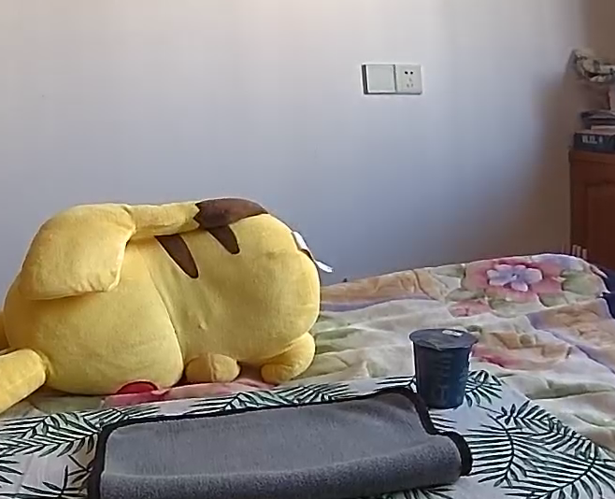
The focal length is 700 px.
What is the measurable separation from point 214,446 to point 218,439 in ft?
0.068

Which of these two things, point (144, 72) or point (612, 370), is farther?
point (144, 72)

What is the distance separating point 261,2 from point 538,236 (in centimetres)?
105.5

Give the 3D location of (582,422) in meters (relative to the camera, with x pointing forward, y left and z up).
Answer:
(0.679, -0.295, -0.169)

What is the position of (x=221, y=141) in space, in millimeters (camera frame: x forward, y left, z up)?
(1797, 216, 284)

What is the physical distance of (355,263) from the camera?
193.6 cm

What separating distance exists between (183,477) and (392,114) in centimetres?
155.0

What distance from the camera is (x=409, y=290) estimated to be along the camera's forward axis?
1.145m

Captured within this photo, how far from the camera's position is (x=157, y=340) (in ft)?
2.532

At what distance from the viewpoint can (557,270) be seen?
46.74 inches

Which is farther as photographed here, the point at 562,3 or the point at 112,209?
the point at 562,3

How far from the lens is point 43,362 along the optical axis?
72.5cm

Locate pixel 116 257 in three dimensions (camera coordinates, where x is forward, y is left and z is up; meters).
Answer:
(0.766, 0.214, -0.006)

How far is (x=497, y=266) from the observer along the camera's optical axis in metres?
1.217

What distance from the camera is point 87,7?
1654mm

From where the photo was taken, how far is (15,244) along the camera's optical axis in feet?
5.570

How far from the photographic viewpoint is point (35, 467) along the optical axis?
0.536 m

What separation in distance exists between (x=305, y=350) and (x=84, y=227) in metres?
0.304

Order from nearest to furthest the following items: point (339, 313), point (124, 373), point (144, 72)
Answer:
point (124, 373), point (339, 313), point (144, 72)

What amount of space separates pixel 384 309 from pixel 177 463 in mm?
599

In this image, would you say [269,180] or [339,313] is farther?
[269,180]

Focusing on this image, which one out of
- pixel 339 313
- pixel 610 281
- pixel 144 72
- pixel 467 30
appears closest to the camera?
pixel 339 313

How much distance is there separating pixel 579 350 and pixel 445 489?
18.31 inches
